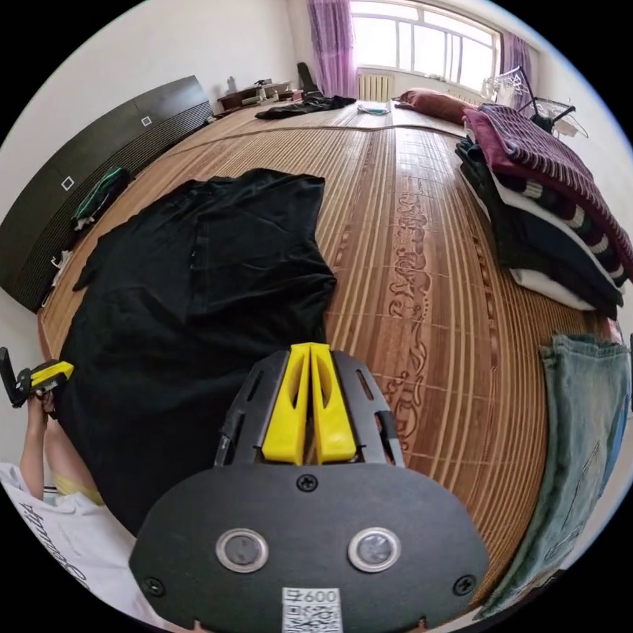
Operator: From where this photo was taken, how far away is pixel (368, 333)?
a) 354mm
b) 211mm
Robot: b
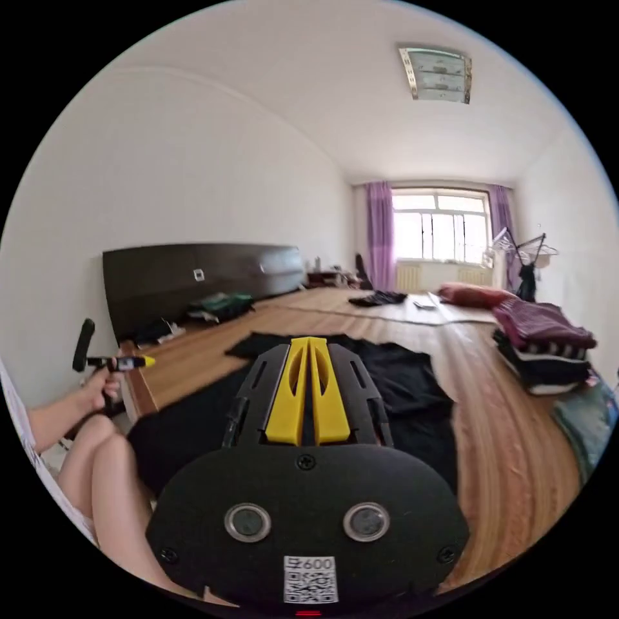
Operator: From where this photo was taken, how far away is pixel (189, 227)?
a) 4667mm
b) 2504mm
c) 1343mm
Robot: c
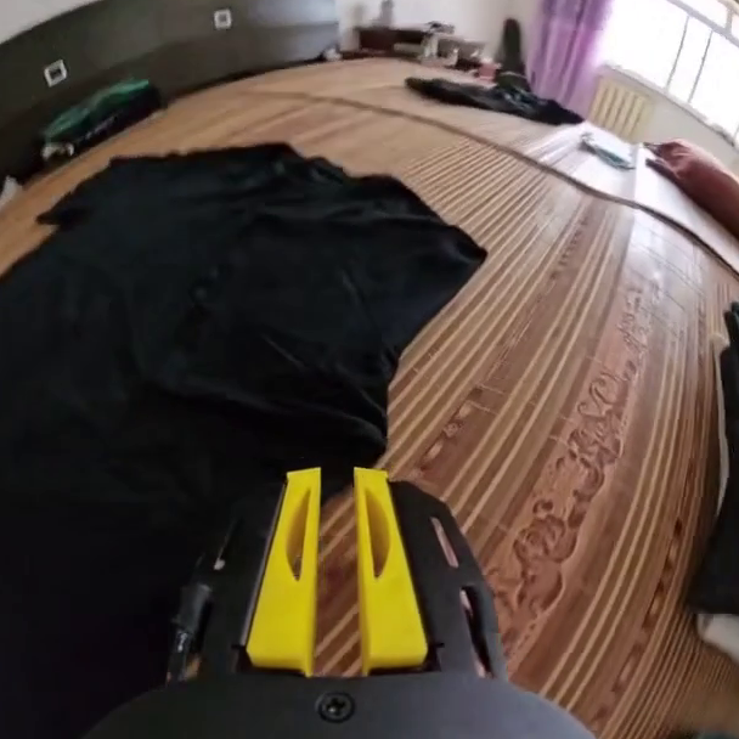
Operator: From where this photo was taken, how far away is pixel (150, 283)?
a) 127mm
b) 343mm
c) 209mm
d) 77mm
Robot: b
